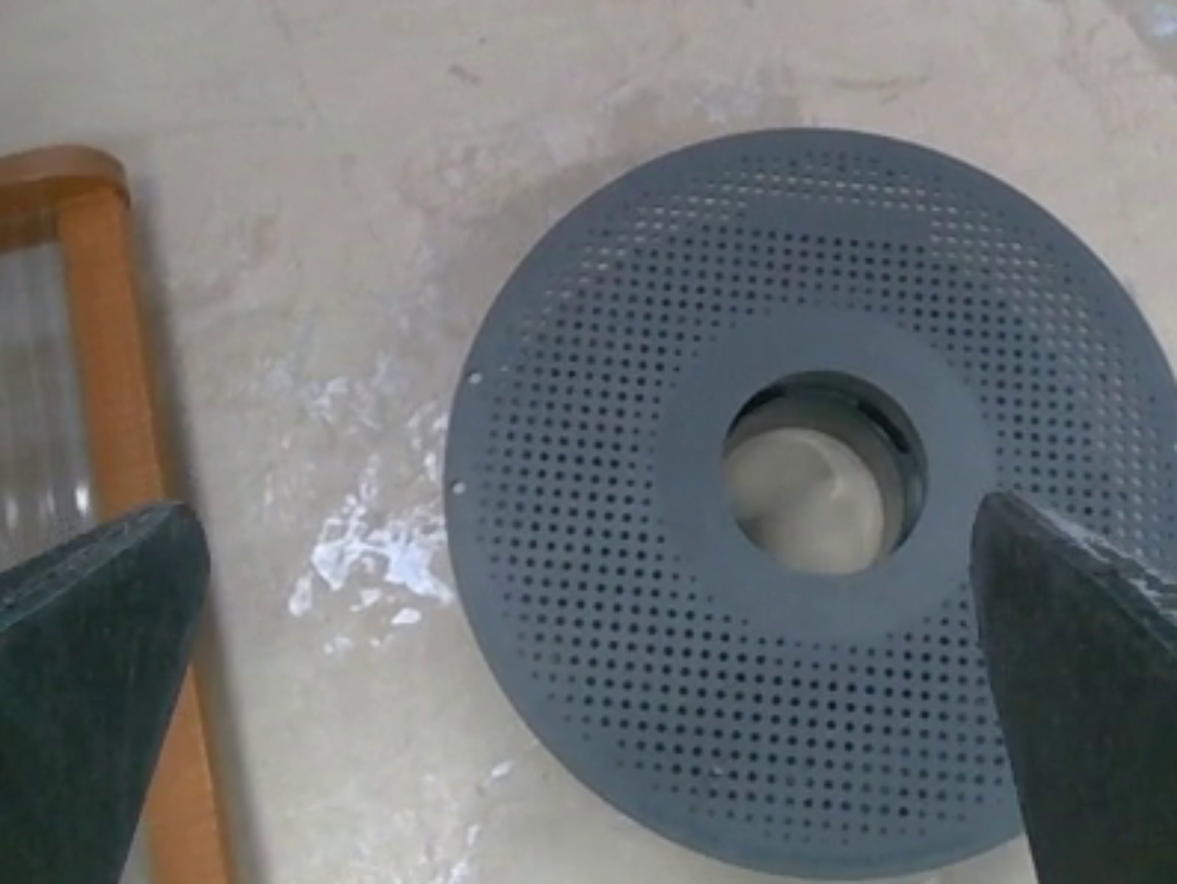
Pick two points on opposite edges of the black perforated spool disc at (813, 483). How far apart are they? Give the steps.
Actual size ≈ 19.7 cm
Endpoints: (600, 791), (1016, 191)
Size in the image = sqrt((1016 - 600)^2 + (791 - 191)^2) = 730 px
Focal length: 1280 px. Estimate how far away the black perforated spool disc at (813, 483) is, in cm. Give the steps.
Distance from the camera = focal length * actual size / size in the image = 1280 * 19.7 / 730 = 34.5 cm
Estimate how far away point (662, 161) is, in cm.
36.3
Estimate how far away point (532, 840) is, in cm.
36.4
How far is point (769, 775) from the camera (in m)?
0.31
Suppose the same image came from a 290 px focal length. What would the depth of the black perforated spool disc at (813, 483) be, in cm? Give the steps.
Distance from the camera = focal length * actual size / size in the image = 290 * 19.7 / 730 = 7.8 cm
